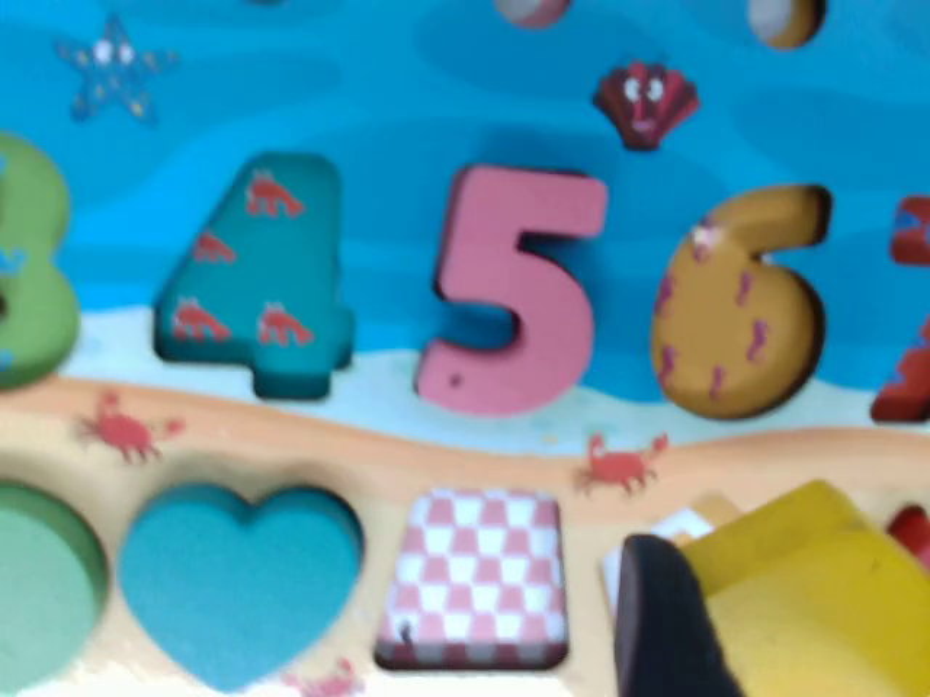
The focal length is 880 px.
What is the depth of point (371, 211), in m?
0.136
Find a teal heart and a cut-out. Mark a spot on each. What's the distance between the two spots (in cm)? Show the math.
Teal heart: at (234, 584), depth ≈ 14.0 cm
Cut-out: at (475, 603), depth ≈ 15.8 cm
Gap in the image plane ≈ 4.0 cm
Depth gap = 15.8 − 14.0 = 1.8 cm
Total distance = √(gap in the image plane² + depth gap²) = √(4.0² + 1.8²) = 4.4 cm
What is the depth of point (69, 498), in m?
0.141
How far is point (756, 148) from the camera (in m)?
0.140
